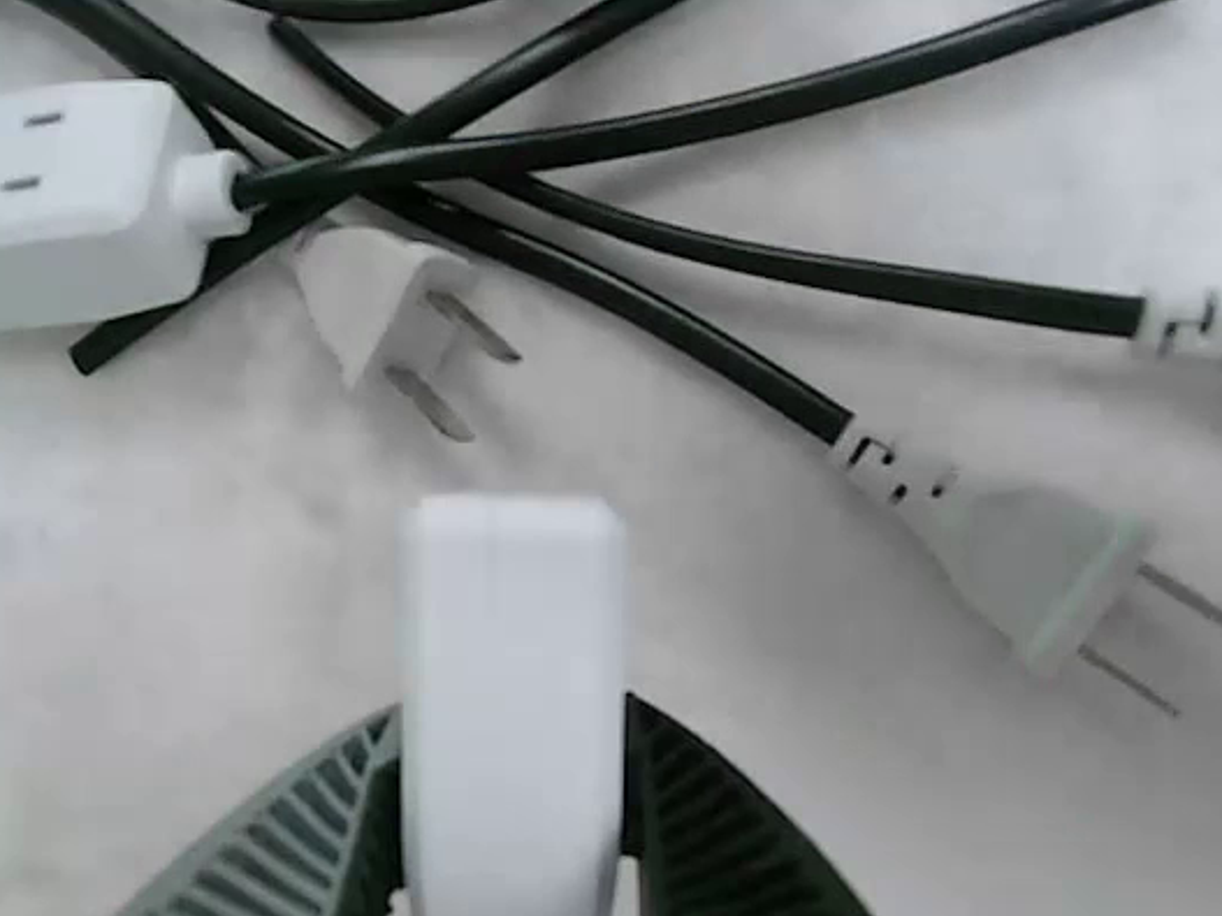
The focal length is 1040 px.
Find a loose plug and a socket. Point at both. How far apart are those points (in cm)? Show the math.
Loose plug: at (372, 302), depth ≈ 15.6 cm
Socket: at (22, 198), depth ≈ 14.8 cm
Gap across the image ≈ 5.0 cm
Depth gap = 15.6 − 14.8 = 0.8 cm
Total distance = √(gap across the image² + depth gap²) = √(5.0² + 0.8²) = 5.1 cm
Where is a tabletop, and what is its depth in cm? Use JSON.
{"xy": [45, 687], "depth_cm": 18.1}
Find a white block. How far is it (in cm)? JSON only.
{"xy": [511, 601], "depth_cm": 10.2}
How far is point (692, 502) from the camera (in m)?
0.152
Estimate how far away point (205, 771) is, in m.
0.173
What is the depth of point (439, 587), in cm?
10.3
